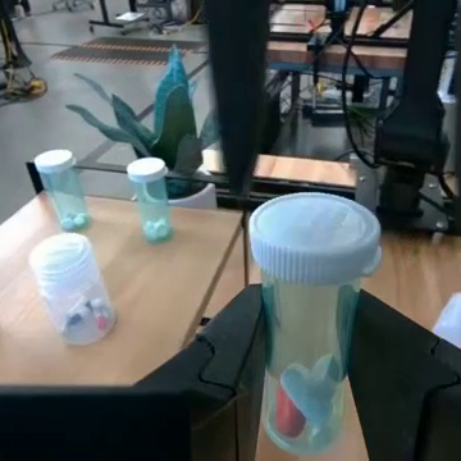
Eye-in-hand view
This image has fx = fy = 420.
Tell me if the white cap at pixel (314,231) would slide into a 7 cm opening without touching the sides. Yes
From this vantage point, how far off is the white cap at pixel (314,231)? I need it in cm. 8.8 cm
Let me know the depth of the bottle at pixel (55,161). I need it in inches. 12.3 in
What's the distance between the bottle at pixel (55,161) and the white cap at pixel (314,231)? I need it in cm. 28.8 cm
